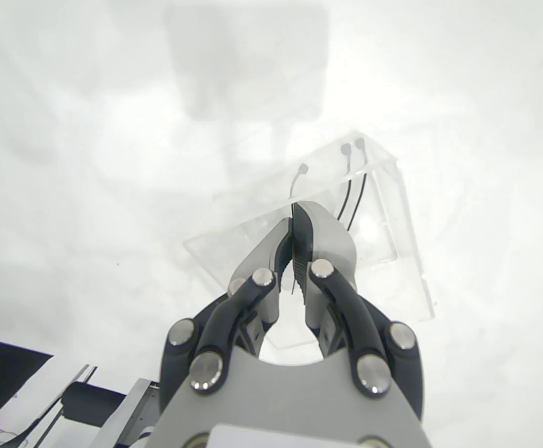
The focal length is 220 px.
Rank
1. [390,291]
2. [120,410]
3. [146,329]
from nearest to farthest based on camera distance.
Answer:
1. [390,291]
2. [146,329]
3. [120,410]

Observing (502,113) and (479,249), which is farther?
(479,249)

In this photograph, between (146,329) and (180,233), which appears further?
(146,329)

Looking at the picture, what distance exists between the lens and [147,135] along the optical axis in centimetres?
12.0

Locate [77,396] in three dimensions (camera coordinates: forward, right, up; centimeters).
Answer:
(97.4, -75.8, -68.0)

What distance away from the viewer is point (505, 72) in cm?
8.3

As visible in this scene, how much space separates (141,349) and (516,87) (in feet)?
1.14

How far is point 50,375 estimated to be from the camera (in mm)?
1787

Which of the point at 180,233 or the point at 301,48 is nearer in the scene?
the point at 301,48

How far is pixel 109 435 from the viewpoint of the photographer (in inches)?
14.47

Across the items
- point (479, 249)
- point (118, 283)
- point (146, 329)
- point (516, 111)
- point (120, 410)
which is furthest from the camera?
point (120, 410)

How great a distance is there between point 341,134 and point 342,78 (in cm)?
2.5

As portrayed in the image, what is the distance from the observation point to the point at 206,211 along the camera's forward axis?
142 mm

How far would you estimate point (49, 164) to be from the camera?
5.41 inches

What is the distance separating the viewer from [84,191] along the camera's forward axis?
0.14 meters

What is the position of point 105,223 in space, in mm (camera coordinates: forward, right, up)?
(157, -109, 1)

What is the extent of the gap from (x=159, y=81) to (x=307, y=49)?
0.227ft

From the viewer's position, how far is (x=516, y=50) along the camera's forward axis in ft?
0.26

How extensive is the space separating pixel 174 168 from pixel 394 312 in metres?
0.19

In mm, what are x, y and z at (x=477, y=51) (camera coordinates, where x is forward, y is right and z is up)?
(81, 87, 73)

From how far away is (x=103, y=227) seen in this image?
159 mm

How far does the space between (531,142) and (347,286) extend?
120mm

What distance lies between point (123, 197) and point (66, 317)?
6.50 inches
